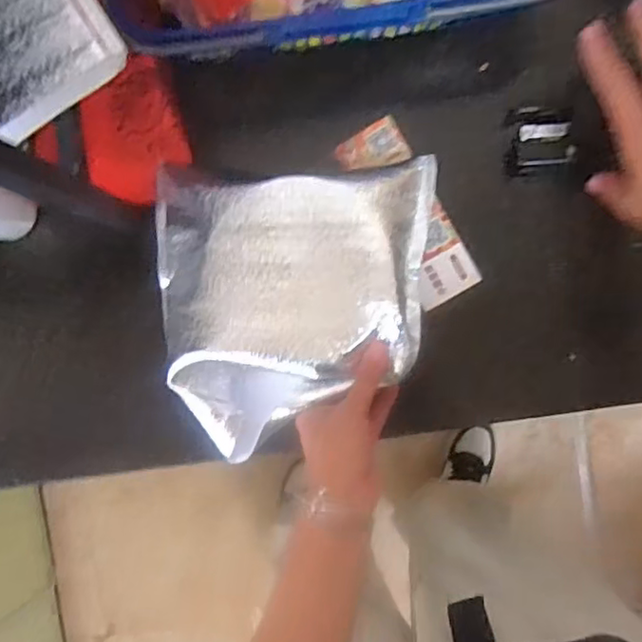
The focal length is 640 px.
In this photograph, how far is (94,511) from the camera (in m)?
1.337

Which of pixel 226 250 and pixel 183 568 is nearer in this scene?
pixel 226 250

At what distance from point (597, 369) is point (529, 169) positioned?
0.173m

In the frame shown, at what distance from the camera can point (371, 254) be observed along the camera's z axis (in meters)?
0.479

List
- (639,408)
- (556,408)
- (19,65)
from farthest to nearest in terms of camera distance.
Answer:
1. (639,408)
2. (556,408)
3. (19,65)

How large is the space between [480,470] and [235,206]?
924 millimetres

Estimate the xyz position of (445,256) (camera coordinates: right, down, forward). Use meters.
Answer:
(0.104, -0.051, 0.539)

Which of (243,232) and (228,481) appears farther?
(228,481)

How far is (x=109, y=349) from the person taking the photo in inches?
22.48

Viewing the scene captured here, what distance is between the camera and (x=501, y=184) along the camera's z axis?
0.545 meters

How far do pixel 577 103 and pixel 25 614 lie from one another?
1.228 m

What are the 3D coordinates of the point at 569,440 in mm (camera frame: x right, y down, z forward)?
(498, 243, 1281)

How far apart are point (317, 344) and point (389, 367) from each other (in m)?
0.059

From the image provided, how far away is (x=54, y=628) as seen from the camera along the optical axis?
48.52 inches

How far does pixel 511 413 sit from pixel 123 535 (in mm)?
1069

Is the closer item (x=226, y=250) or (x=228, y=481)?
(x=226, y=250)

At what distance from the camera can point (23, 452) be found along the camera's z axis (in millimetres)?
572

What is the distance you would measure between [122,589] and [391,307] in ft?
3.776

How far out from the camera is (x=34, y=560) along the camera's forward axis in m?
1.213

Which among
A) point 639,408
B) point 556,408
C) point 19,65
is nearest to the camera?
point 19,65

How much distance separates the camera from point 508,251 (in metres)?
0.544

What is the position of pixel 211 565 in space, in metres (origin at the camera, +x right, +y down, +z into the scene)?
(-0.233, 0.524, 1.322)

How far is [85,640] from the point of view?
1.328 metres
